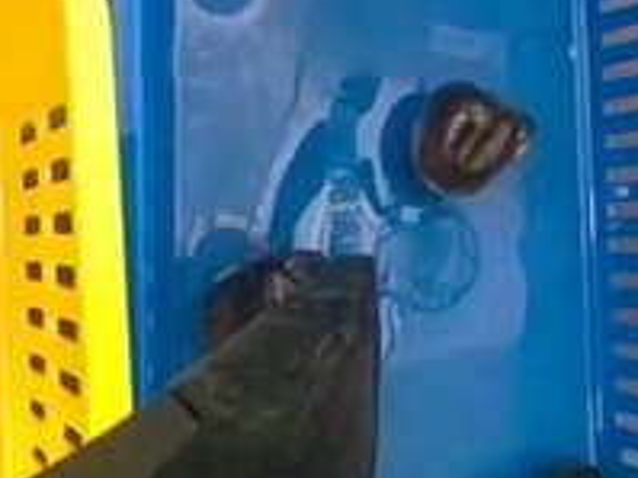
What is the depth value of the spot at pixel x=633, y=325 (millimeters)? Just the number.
200
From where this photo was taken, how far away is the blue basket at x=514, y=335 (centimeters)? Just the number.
20.4
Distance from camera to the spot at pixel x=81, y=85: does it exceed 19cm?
No.
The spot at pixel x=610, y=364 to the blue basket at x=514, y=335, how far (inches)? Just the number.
0.8
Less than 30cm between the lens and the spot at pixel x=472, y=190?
Yes.
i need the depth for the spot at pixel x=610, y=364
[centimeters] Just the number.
20.5
